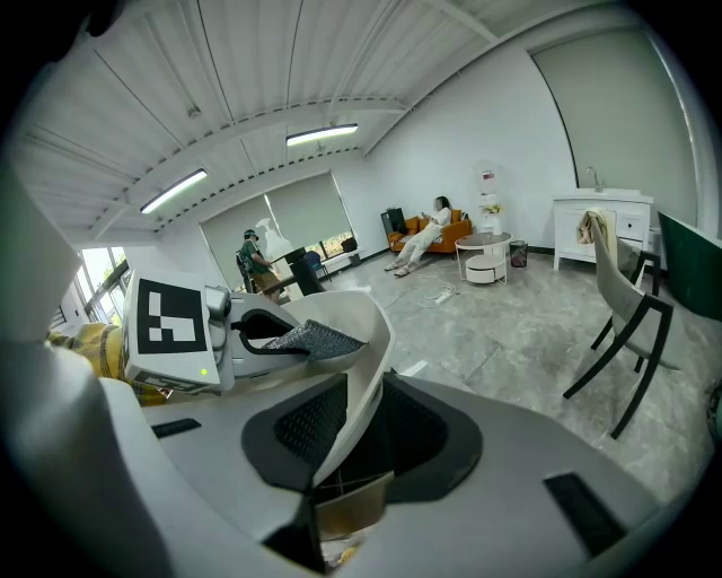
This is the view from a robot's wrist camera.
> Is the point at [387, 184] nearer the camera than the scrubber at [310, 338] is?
no
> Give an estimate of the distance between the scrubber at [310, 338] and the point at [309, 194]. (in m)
It comes to 4.399m.
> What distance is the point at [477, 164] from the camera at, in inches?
Roughly 70.7in from the viewpoint.
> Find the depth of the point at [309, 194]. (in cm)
Roughly 370.0cm from the viewpoint.
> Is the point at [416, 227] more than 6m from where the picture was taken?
no
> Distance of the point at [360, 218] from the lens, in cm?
Depth: 424.1cm.
